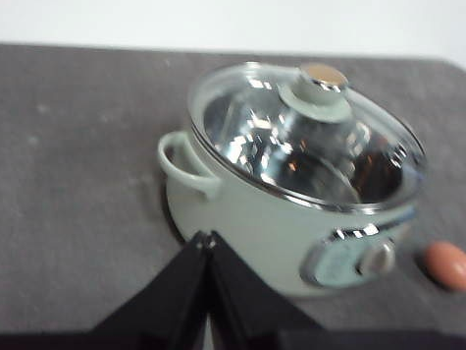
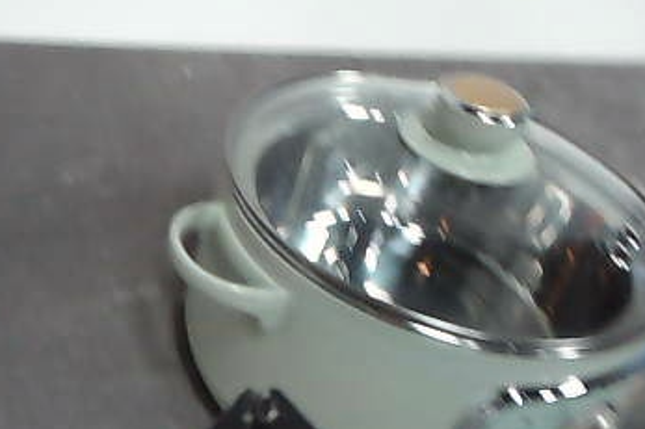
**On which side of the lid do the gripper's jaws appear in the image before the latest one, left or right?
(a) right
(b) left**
b

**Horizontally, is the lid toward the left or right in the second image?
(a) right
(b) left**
a

